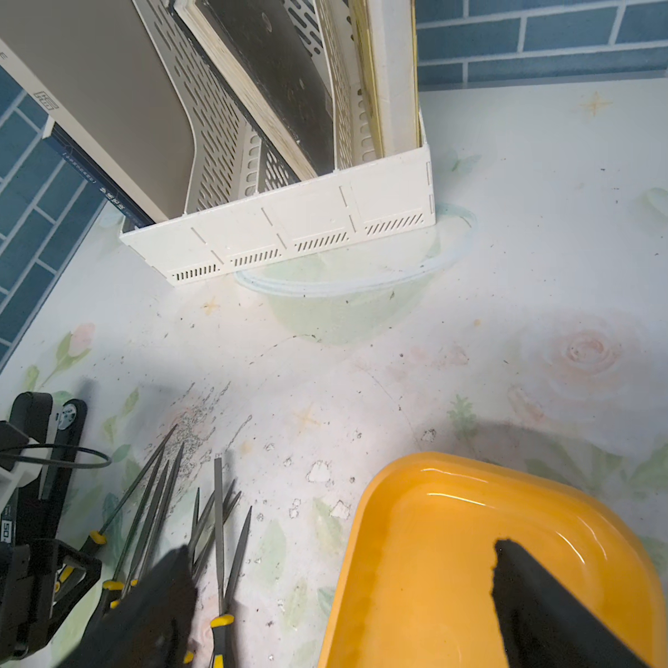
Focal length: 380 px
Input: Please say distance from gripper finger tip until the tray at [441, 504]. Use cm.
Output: 22.5 centimetres.
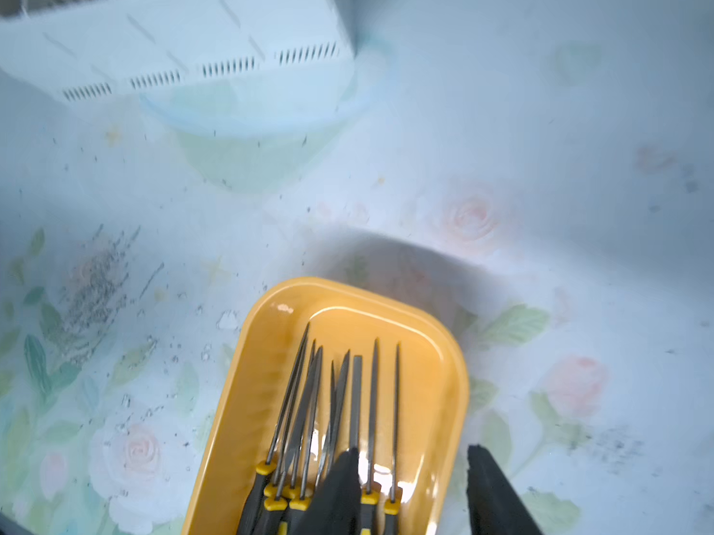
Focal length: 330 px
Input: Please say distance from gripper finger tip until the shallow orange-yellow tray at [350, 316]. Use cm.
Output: 20.0 centimetres.
